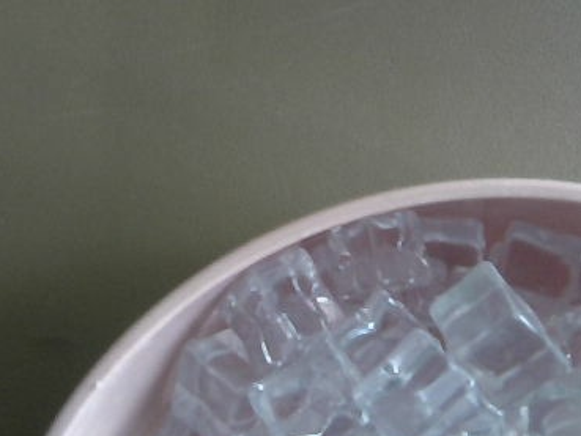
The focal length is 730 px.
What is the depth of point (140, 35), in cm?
23.2
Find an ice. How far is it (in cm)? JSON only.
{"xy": [493, 332], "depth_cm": 17.4}
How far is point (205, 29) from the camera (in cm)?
23.2
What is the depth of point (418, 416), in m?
0.168
